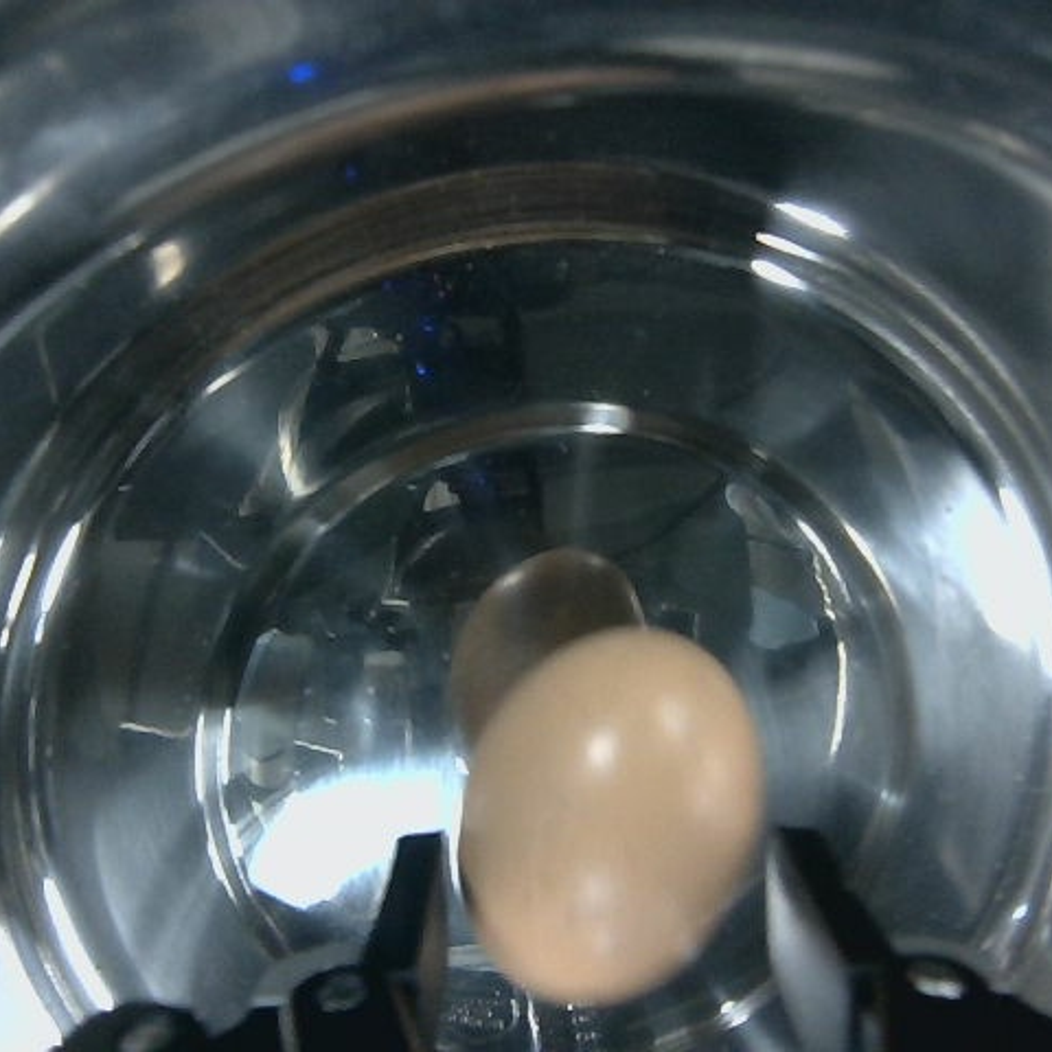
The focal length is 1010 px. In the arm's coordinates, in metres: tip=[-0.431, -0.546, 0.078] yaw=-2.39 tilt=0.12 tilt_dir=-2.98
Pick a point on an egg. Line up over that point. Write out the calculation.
Egg: at (612, 809)
Spot straight below the gripper: (605, 893)
Offset right in the picture ≈ -0.003 m
Offset up in the picture ≈ 0.025 m
Picture right, in the arm's axes = (cos(yaw), sin(yaw)) = (cos(-2.39), sin(-2.39)) = (-0.731, -0.683)
Picture up, in the arm's axes = (-sin(yaw), cos(yaw)) = (0.683, -0.731)
Move = offset right × picture right + offset up × picture up = -0.003 × (-0.731, -0.683) + 0.025 × (0.683, -0.731) = (0.019, -0.016) m
Target = tip + move = (-0.431, -0.546) + (0.019, -0.016) = (-0.412, -0.562) m
Distance to move = √(0.019² + (-0.016)²) = 0.025 m
Lined up to begin with (within 0.02 m)? 0.025 ≥ 0.02, so no
